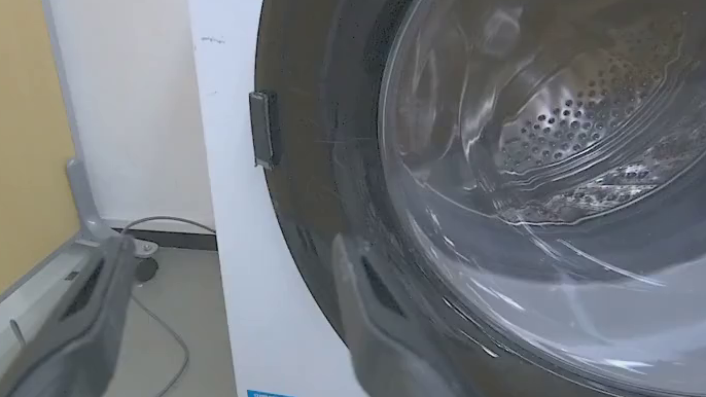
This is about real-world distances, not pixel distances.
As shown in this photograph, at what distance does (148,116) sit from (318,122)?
0.742 m

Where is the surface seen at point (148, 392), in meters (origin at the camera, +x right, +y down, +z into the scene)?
(-0.324, 0.313, 0.753)

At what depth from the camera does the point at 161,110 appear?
1.010m

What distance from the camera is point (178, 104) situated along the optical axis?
100.1 centimetres

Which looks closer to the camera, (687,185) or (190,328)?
(687,185)

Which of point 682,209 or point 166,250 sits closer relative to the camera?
point 682,209

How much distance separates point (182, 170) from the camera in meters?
1.066

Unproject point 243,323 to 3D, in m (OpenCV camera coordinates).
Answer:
(-0.118, 0.135, 0.531)

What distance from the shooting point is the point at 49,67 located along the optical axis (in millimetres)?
932

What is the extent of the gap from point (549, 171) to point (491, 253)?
8.6 centimetres

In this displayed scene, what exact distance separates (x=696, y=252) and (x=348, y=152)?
0.972ft

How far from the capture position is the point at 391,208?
0.451 m

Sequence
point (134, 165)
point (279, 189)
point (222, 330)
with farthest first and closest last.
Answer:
point (134, 165) → point (222, 330) → point (279, 189)

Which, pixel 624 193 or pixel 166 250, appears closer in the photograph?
pixel 624 193

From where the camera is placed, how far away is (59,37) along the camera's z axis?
37.51 inches

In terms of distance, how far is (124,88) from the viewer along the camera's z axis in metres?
0.995

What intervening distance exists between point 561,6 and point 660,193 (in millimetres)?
183

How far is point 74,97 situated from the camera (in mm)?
1008

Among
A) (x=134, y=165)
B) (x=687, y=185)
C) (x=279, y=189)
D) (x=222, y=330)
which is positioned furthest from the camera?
(x=134, y=165)

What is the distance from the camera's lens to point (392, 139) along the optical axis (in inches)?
17.42

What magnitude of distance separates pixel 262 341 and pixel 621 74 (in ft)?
1.332

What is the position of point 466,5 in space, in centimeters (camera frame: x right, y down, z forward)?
(8.3, -14.6, 41.1)

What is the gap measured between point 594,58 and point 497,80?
0.231 feet
